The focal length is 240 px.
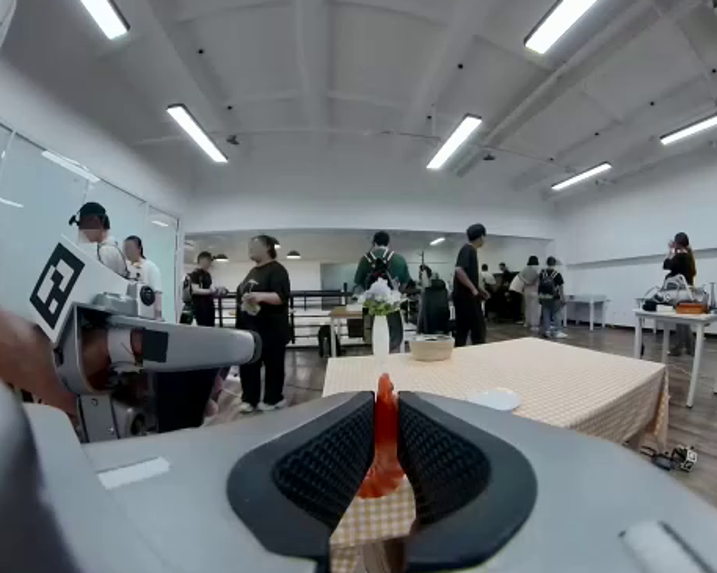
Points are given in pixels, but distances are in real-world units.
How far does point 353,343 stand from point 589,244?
524.2cm

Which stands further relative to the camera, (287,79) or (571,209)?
(571,209)

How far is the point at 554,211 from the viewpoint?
4427 millimetres

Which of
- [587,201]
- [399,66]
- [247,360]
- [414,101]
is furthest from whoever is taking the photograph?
[587,201]

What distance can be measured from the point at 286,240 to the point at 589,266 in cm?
655.0

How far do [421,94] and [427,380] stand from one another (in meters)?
3.509

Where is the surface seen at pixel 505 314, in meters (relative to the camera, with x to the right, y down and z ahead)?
(3.507, 0.721, 5.016)

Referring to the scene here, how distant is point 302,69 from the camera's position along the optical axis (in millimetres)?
2282

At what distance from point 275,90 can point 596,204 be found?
6104 millimetres

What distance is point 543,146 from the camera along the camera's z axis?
297.6 cm

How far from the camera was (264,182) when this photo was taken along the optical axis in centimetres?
397.4

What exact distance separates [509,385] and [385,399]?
0.777m

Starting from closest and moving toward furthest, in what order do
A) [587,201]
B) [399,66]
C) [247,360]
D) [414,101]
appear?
[247,360] → [399,66] → [414,101] → [587,201]

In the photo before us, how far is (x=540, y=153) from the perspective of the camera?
3.179 meters

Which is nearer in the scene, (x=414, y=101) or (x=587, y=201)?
(x=414, y=101)

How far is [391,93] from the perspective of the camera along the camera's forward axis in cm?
267.9

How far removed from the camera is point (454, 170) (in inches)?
165.94

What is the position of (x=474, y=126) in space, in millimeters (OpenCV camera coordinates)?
(1234, -1752, 2066)

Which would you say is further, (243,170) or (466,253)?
(243,170)

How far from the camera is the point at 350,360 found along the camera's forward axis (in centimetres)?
109.4

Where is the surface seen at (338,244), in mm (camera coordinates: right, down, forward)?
(-447, -905, 5045)

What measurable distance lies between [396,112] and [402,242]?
282.2 centimetres

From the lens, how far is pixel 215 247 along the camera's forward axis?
4.805m
